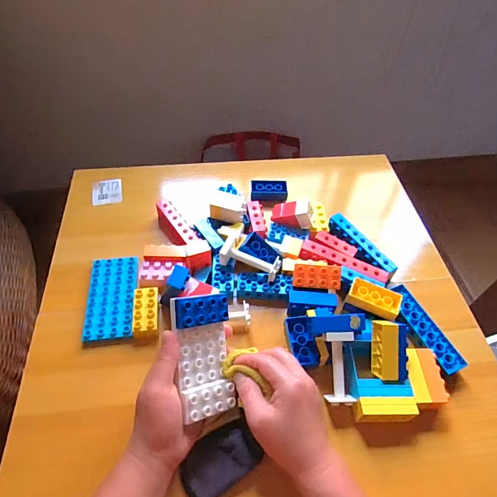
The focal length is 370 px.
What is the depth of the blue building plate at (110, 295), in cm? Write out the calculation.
Edges: (114, 258), (106, 342)
True size: about 11.6 cm
Apparent size = sqrt((114 - 106)^2 + (342 - 258)^2) = 84 px
Distance = focal length * true size / apparent size = 370 * 11.6 / 84 = 51.1 cm
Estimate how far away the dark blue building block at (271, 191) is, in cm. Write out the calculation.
Edges: (250, 191), (287, 192)
True size: about 6.4 cm
Apparent size = sqrt((287 - 250)^2 + (192 - 191)^2) = 37 px
Distance = focal length * true size / apparent size = 370 * 6.4 / 37 = 64.0 cm
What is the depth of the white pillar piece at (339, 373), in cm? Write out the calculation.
Edges: (340, 332), (340, 404)
True size: about 8.3 cm
Apparent size = 404 - 332 = 72 px
Distance = focal length * true size / apparent size = 370 * 8.3 / 72 = 42.7 cm
